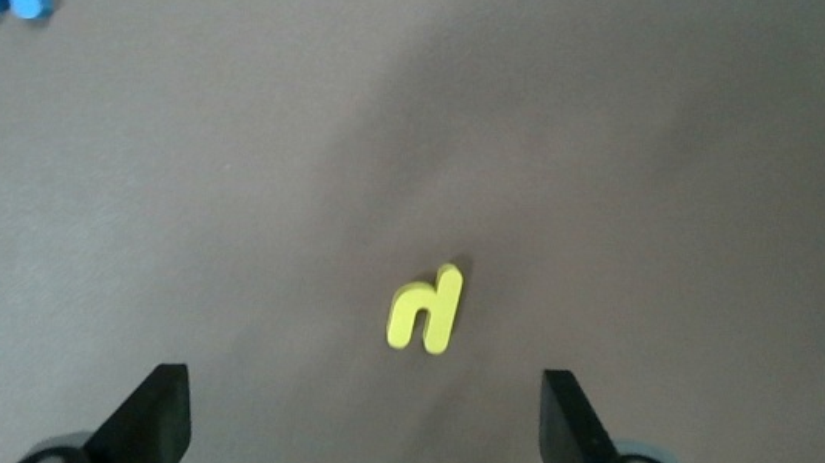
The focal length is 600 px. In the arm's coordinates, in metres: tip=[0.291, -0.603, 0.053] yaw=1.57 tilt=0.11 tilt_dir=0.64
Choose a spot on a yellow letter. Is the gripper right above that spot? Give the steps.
Yellow letter: pixel (440, 297)
Spot straight below the gripper: (365, 308)
Error right in the image: about 0.028 m
Error up in the image: about 0.006 m
Image right, in the arm's axes = (cos(yaw), sin(yaw)) = (cos(1.57), sin(1.57)) = (0.001, 1.000)
Image up, in the arm's axes = (-sin(yaw), cos(yaw)) = (-1.000, 0.001)
Move = error right * image right + error up * image up = 0.028 * (0.001, 1.000) + 0.006 * (-1.000, 0.001) = (-0.006, 0.028) m
New position = tip + move = (0.291, -0.603) + (-0.006, 0.028) = (0.285, -0.575) m
Distance to move = sqrt((-0.006)^2 + 0.028^2) = 0.029 m
Lined up (within 0.02 m)? 0.029 >= 0.02, so no
